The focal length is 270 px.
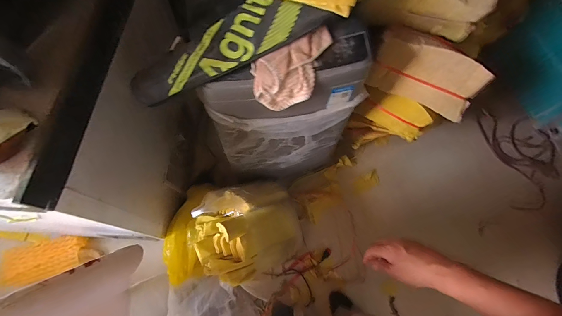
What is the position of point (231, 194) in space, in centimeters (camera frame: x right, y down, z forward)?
(-18.6, 13.9, 103.3)

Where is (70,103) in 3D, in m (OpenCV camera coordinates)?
(-0.486, -0.125, 0.627)

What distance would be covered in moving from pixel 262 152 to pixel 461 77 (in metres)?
0.724

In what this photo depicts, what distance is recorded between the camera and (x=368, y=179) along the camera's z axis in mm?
1468

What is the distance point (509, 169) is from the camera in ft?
4.978

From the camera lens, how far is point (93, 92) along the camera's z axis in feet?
2.296

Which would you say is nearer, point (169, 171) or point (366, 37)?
point (366, 37)

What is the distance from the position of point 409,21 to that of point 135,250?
1.020 metres

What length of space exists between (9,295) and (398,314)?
4.455 ft

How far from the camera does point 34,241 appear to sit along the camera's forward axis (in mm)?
1279

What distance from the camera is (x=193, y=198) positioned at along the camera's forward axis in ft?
4.217

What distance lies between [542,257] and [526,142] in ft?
2.237

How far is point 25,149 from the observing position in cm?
51.9

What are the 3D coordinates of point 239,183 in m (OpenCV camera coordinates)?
(-0.206, 0.128, 1.364)

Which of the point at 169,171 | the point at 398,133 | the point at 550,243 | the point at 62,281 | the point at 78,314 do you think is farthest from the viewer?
the point at 550,243

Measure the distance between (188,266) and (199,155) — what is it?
54.7 cm

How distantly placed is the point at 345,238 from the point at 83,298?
1076mm

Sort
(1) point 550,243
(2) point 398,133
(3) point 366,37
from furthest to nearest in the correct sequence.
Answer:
1. (1) point 550,243
2. (2) point 398,133
3. (3) point 366,37

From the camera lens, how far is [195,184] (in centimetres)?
135.7

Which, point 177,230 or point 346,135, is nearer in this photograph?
point 177,230

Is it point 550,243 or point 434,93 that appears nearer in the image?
point 434,93

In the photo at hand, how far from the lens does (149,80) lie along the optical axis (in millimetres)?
636

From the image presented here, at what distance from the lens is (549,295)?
1316mm
